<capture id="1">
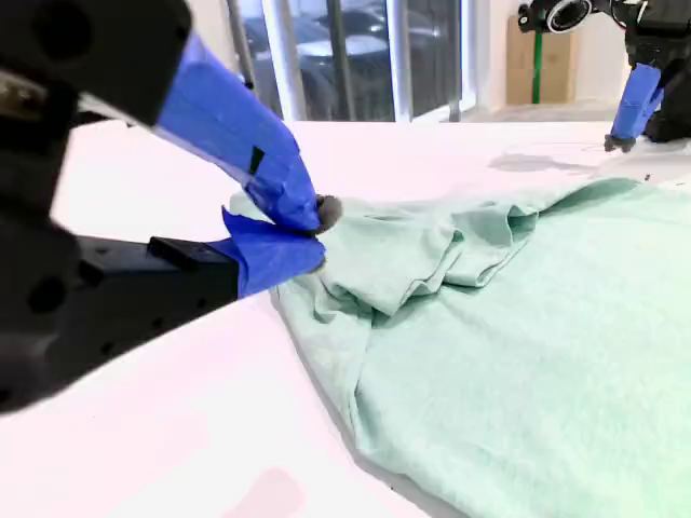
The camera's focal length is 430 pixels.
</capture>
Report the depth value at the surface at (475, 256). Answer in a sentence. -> The distance from the camera to the surface at (475, 256) is 17.9 cm.
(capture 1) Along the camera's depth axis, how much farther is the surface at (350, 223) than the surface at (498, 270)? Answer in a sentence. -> Along the optical axis, the surface at (350, 223) is offset behind the surface at (498, 270) by 4.9 cm.
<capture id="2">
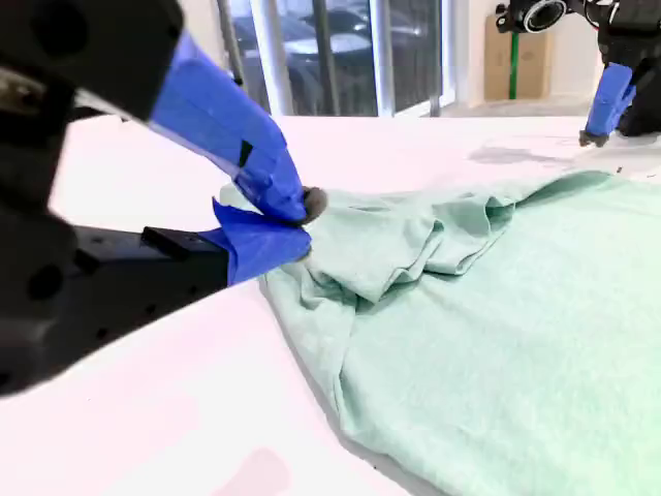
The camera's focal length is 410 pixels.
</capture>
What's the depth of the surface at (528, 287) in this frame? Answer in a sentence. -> From where the picture was taken, the surface at (528, 287) is about 14.5 cm away.
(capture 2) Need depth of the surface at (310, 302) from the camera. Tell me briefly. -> The depth at the surface at (310, 302) is 14.8 cm.
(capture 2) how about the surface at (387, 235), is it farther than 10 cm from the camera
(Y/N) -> Y
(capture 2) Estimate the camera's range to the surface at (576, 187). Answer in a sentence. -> The distance from the camera to the surface at (576, 187) is 22.1 cm.
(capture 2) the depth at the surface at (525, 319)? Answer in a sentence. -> From where the picture was taken, the surface at (525, 319) is about 12.9 cm away.
